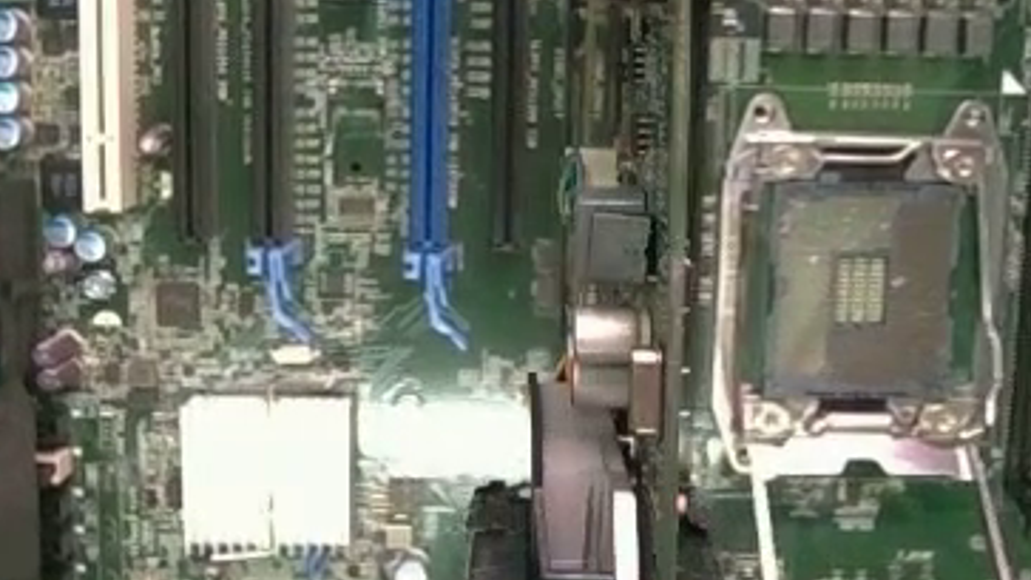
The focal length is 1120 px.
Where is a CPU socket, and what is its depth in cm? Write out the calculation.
Location: (859, 280)
Edge pixels: (853, 464), (865, 135)
Apparent span = sqrt((865 - 853)^2 + (464 - 135)^2) = 329 px
True span: about 8.7 cm
Distance = focal length * true span / apparent span = 1120 * 8.7 / 329 = 29.6 cm
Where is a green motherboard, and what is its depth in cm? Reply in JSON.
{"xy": [362, 365], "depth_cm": 29.8}
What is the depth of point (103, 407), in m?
0.298
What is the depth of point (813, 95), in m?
0.293
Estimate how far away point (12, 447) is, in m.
0.266
